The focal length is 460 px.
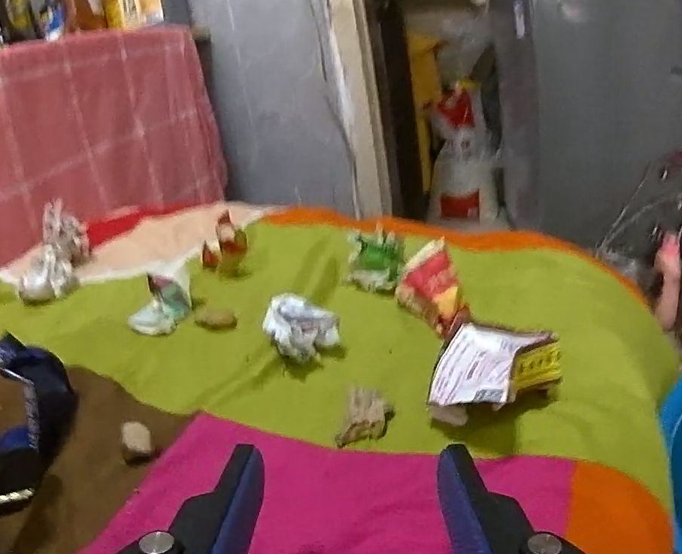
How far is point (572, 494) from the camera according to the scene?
14.4 cm

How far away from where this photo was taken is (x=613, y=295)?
0.28 meters

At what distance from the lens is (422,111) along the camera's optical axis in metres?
1.57

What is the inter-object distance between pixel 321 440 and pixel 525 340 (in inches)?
3.93

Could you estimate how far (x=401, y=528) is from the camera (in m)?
0.15

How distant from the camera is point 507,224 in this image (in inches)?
61.25

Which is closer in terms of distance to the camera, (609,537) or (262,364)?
(609,537)

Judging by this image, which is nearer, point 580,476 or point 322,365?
point 580,476

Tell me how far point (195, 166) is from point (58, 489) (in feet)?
1.85

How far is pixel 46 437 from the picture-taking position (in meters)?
0.17

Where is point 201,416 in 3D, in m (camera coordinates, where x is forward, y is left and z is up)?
(0.204, 0.066, -0.065)

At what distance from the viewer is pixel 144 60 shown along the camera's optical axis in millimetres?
532

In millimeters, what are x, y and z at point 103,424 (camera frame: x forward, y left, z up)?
(200, 119, -70)

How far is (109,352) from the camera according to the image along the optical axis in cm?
25.4

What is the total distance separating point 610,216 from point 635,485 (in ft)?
3.52

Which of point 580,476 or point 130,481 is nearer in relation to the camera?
point 580,476

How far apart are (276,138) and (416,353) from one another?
618 mm

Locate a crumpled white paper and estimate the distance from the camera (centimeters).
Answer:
(301, 324), 25.2 centimeters

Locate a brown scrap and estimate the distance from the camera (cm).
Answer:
(363, 414), 19.8 cm
